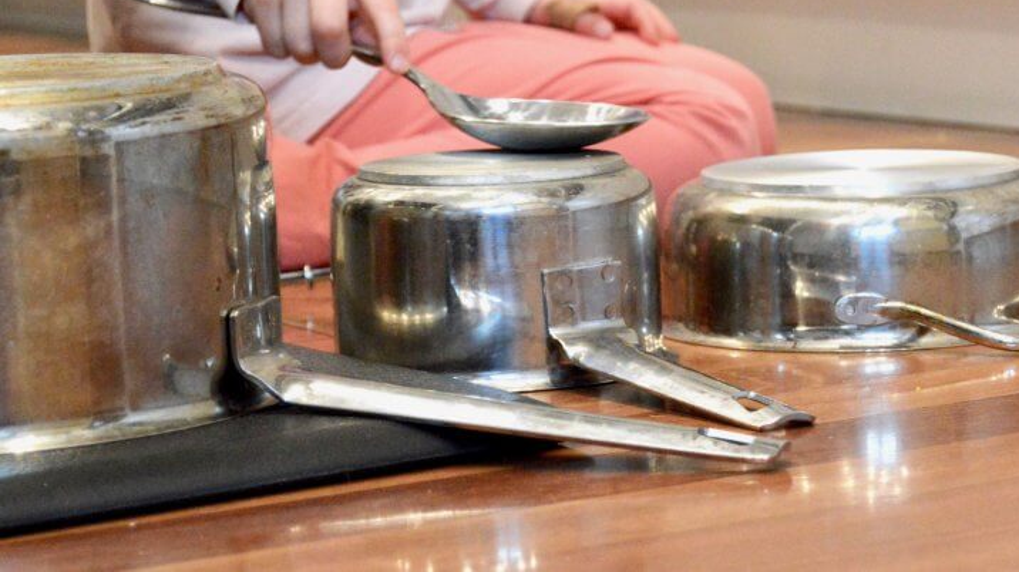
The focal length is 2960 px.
(1) distance from camera to the pink pants, in m?
Solution: 1.84 meters
(2) distance from camera to the stainless steel pot at (515, 275), in m?
Solution: 1.35 meters
(3) distance from camera to the pot handle at (446, 399), in m?
Solution: 1.26 meters
(4) distance from camera to the metal spoon, in m?
Solution: 1.47 meters
(5) distance from camera to the spot at (217, 332), in m?
Solution: 1.28 meters
(6) distance from camera to the spot at (118, 387), in m?
Solution: 1.24 meters
(7) I want to know how far the spot at (17, 118) is from the camera. In m, please.
Solution: 1.23 meters
